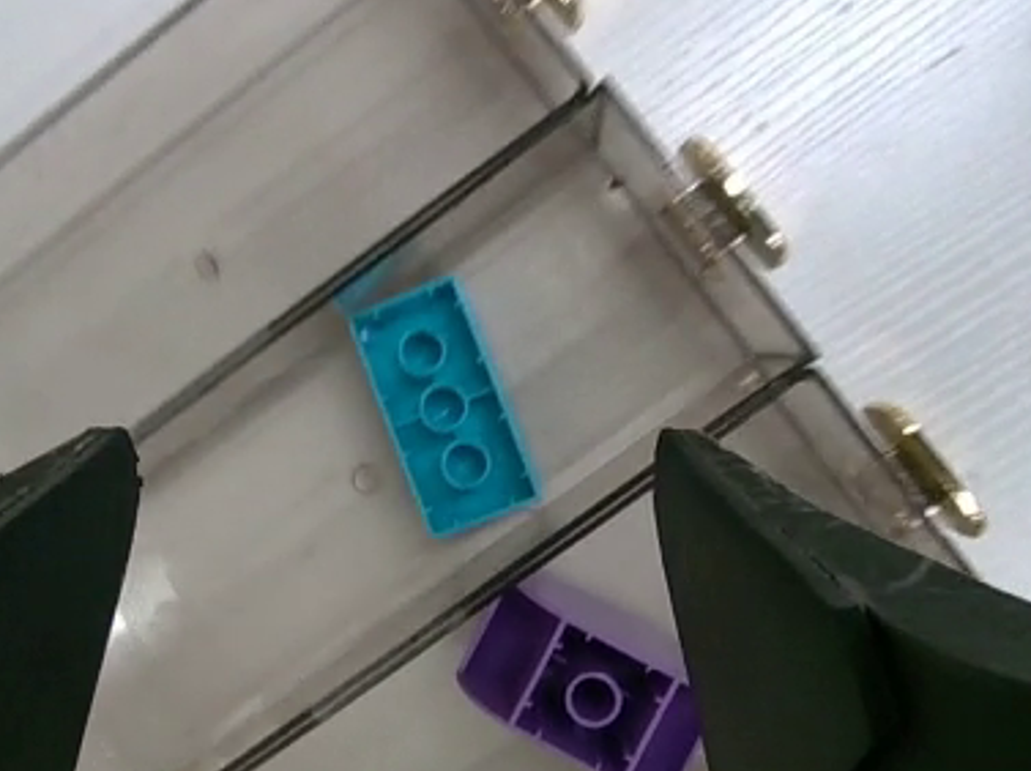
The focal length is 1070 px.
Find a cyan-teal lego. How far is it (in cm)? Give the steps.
Location: (425, 354)
Endpoints: (401, 297), (489, 517)
Apparent size = √((489 - 401)² + (517 - 297)²) = 237 px
Physical size ≈ 6.3 cm
Depth = focal length · physical size / apparent size = 1070 · 6.3 / 237 = 28.4 cm
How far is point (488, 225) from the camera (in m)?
0.309
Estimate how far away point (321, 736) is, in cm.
31.2
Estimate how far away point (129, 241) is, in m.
0.324
